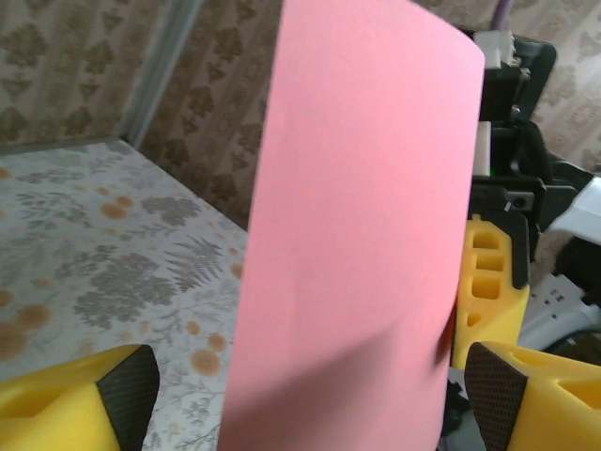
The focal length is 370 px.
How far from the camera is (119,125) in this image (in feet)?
2.732

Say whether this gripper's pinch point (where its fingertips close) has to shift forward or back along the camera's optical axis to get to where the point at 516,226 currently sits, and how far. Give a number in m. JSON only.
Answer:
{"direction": "forward", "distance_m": 0.063}

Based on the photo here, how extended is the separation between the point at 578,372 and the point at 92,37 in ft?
2.558

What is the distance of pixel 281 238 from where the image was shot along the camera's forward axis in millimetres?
82

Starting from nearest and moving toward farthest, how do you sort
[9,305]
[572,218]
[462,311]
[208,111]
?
[462,311], [572,218], [9,305], [208,111]

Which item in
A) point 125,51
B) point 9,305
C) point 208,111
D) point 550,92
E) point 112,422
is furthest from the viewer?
point 208,111

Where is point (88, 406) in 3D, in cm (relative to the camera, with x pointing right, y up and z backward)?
(-4.0, -3.3, -6.7)

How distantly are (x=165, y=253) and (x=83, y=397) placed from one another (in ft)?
1.857

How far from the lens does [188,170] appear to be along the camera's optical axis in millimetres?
870

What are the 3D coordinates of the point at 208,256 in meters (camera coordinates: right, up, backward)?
(-0.171, -0.055, -0.653)

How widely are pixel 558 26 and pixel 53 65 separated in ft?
2.724

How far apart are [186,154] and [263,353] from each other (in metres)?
0.843

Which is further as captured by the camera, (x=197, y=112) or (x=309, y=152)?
(x=197, y=112)

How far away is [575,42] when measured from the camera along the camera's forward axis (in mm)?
595

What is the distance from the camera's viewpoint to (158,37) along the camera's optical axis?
75.4 centimetres

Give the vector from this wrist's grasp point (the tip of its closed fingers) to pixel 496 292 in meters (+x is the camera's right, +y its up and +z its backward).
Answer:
(0.075, 0.008, -0.052)

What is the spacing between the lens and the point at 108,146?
0.757 m

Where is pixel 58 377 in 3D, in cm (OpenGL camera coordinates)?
(-4.9, -3.0, -7.3)

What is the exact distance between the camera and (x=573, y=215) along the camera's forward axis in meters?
0.308

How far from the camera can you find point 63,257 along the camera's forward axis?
0.480 m

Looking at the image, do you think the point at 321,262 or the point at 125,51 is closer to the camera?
the point at 321,262

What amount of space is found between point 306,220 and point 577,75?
737 millimetres

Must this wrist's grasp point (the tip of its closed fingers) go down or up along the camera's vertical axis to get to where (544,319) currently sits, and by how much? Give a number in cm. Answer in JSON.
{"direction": "down", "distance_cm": 7.5}

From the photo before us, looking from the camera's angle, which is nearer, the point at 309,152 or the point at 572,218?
the point at 309,152

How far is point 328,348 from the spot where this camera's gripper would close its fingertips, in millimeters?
5

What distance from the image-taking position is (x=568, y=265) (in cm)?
42.7

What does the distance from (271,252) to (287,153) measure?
22 mm
